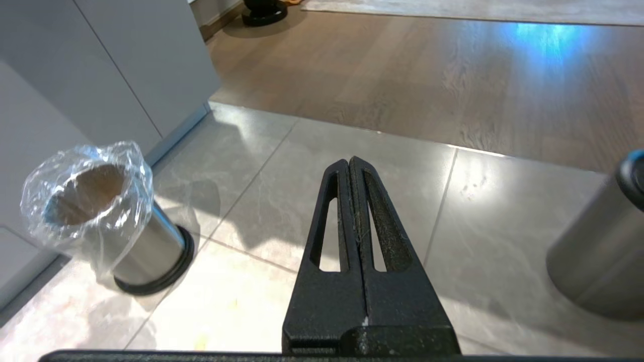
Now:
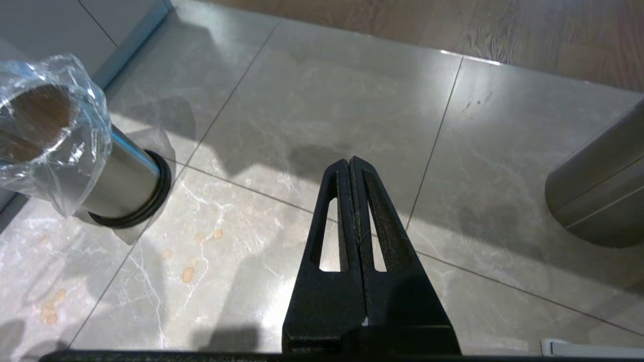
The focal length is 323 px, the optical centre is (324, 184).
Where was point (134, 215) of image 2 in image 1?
[156, 283]
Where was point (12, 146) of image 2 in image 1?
[68, 213]
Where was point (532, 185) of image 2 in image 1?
[533, 259]
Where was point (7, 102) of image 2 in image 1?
[74, 177]
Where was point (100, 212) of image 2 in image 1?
[126, 278]
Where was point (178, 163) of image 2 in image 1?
[202, 236]
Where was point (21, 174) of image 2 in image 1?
[74, 235]
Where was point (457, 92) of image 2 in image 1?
[454, 177]
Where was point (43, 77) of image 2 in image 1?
[106, 159]
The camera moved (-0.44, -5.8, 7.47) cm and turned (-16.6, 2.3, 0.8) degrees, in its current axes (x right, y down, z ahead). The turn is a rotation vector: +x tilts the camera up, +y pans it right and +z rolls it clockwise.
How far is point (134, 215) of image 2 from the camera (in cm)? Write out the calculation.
Match in image 1: (156, 283)
Lens distortion: small
With the camera's turn undone = (156, 283) rotated by (16.6, -2.3, -0.8) degrees = (148, 190)
Disparity in y = 190 - 215 = -25 px
Pixels from centre = 190 - 184 = 6 px
Depth = (focal length × move down - pixels from centre × move ahead) / disparity = (323 × (-5.8) - 6 × 7.47) / (-25) = (-1873.4 - 44.82) / (-25) = -1918.22 / (-25) = 76.7 cm
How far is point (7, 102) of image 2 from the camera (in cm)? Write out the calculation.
Match in image 1: (74, 177)
Lens distortion: small
With the camera's turn undone = (74, 177) rotated by (16.6, -2.3, -0.8) degrees = (39, 82)
Disparity in x = 39 - 7 = 32 px
Pixels from centre = 39 - 324 = -285 px
Depth = (focal length × move right - pixels from centre × move ahead) / disparity = (323 × (-0.44) - (-285) × 7.47) / 32 = (-142.12 - (-2128.95)) / 32 = 1986.83 / 32 = 62.1 cm
